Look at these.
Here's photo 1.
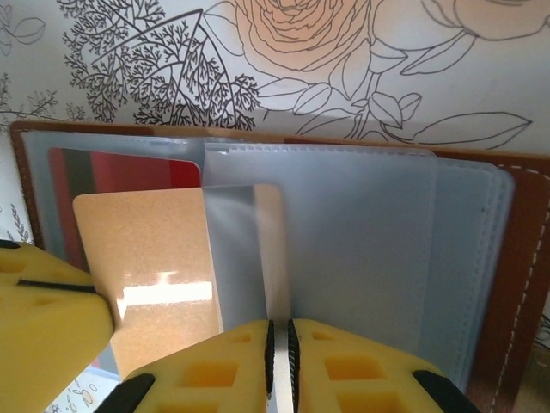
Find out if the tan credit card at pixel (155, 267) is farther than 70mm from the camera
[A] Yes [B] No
[A] Yes
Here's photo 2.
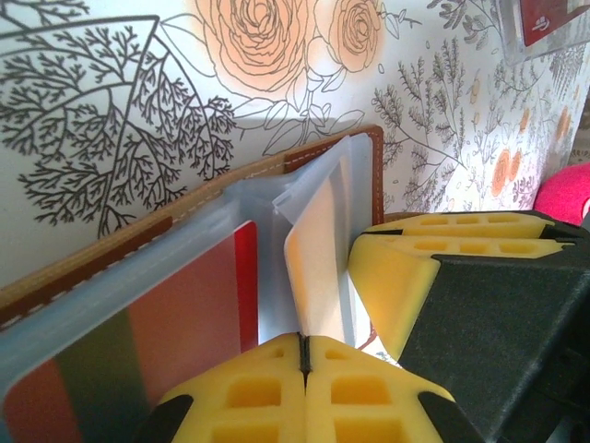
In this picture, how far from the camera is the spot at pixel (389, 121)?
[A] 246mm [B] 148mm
[B] 148mm
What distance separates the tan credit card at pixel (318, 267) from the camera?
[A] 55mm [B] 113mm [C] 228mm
[B] 113mm
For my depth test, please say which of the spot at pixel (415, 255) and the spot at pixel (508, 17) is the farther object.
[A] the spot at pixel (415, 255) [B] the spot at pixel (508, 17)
[B] the spot at pixel (508, 17)
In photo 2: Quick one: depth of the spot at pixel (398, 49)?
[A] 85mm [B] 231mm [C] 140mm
[C] 140mm
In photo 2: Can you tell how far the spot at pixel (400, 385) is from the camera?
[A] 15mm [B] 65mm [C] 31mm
[B] 65mm
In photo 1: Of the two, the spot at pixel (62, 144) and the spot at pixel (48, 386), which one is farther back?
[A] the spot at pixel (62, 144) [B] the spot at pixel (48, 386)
[A] the spot at pixel (62, 144)
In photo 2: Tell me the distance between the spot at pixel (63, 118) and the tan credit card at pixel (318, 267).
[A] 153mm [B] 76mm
[B] 76mm
